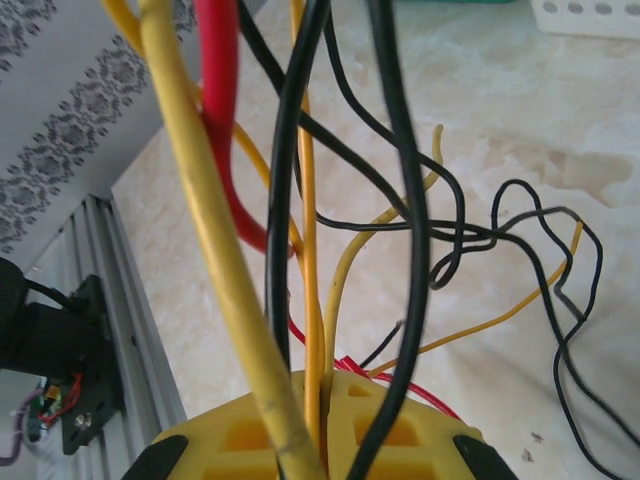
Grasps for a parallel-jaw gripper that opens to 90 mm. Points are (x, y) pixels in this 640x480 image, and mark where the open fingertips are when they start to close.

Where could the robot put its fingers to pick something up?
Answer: [[441, 216], [486, 185]]

